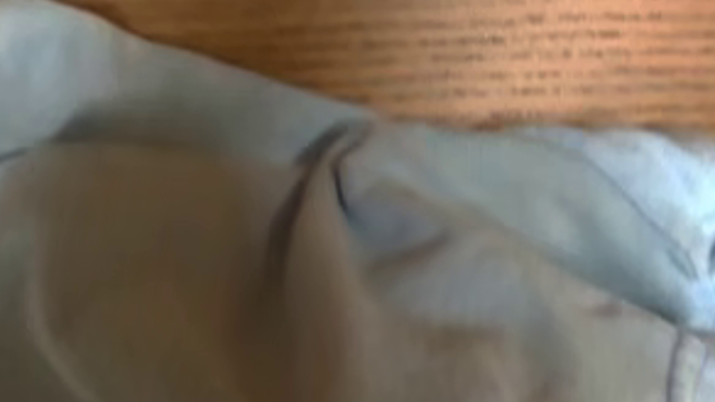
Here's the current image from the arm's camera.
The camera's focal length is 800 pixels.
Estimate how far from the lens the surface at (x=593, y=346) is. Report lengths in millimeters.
The surface at (x=593, y=346) sits 173 mm from the camera.
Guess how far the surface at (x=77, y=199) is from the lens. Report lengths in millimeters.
Looking through the camera, the surface at (x=77, y=199) is about 185 mm away.
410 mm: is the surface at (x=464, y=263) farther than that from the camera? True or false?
false
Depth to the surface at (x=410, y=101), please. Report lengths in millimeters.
The surface at (x=410, y=101) lies at roughly 203 mm from the camera.
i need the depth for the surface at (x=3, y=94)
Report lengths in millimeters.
The scene depth at the surface at (x=3, y=94) is 193 mm.
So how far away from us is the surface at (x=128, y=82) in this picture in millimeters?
From the lens, the surface at (x=128, y=82) is about 197 mm away.
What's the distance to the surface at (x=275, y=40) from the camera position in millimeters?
The depth of the surface at (x=275, y=40) is 202 mm.
